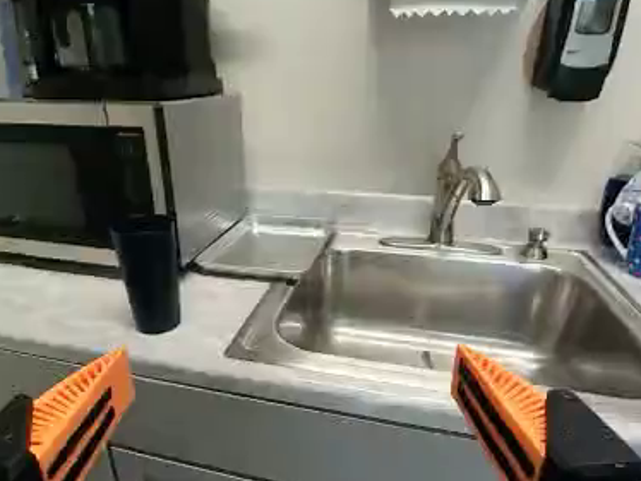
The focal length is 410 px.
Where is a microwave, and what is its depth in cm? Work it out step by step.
Location: (48, 178)
Opposite edges: (83, 104), (86, 263)
Span in pixels = √((86 − 83)² + (263 − 104)²) = 159 px
Real span ≈ 29.0 cm
Depth = focal length × real span ÷ span in pixels = 410 × 29.0 ÷ 159 = 74.8 cm
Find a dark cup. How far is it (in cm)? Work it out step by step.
Location: (148, 278)
Opposite edges: (141, 216), (153, 332)
Span in pixels = √((153 − 141)² + (332 − 216)²) = 117 px
Real span ≈ 17.6 cm
Depth = focal length × real span ÷ span in pixels = 410 × 17.6 ÷ 117 = 61.7 cm
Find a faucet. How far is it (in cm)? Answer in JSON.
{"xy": [446, 211], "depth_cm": 86.2}
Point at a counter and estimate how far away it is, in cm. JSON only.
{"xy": [17, 305], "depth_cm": 70.3}
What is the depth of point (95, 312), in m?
0.682
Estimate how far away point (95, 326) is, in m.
0.646
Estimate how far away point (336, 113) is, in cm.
97.7
